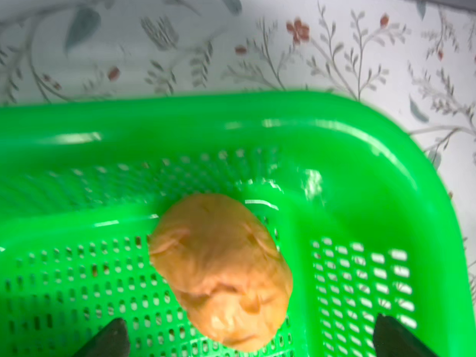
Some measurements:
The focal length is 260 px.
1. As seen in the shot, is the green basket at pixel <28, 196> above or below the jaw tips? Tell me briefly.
The green basket at pixel <28, 196> appears above the jaw tips in the shot.
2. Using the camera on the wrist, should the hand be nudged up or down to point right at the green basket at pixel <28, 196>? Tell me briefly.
Nudge it up.
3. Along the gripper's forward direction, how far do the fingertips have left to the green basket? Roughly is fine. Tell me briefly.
Something like 38 millimetres.
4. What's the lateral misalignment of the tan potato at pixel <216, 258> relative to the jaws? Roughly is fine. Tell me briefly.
Maybe 15 millimetres to the left.
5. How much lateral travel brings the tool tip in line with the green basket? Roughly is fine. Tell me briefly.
Roughly 96 millimetres to the left.
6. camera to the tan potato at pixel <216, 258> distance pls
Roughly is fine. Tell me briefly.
About 124 millimetres from the camera.
